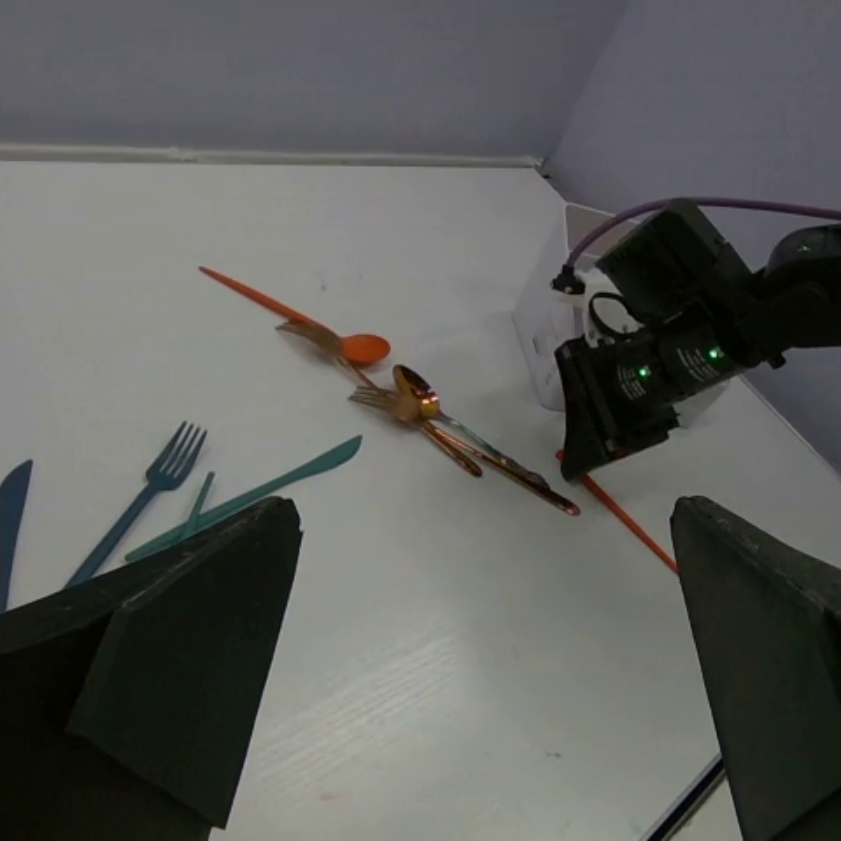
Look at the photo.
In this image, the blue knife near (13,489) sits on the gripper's left.
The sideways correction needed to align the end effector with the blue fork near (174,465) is 21.4 cm left.
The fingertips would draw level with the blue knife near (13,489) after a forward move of 14.1 cm.
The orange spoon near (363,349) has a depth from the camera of 57.4 cm.
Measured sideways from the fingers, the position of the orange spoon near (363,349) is 11.7 cm left.
